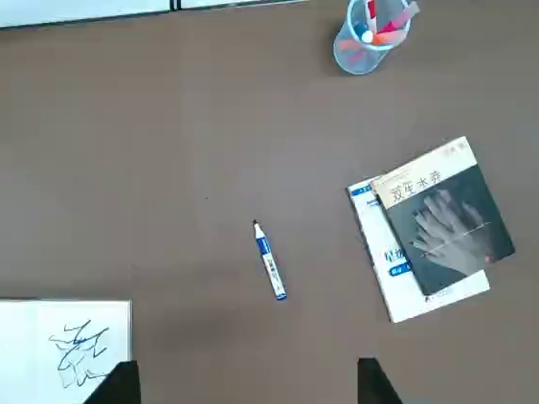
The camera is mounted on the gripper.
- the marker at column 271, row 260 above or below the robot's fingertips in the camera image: above
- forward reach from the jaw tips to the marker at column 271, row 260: 44.0 centimetres
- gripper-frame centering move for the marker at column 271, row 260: 0.6 centimetres right, then 4.4 centimetres down
